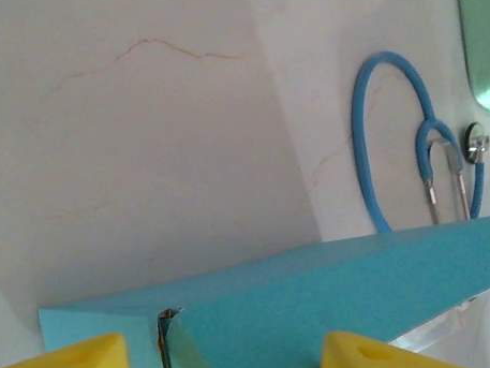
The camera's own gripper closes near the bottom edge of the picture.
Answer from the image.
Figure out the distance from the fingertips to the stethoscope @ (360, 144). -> ~0.29 meters
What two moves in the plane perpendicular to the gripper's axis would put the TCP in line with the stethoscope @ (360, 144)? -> 0.11 meters right, 0.04 meters down
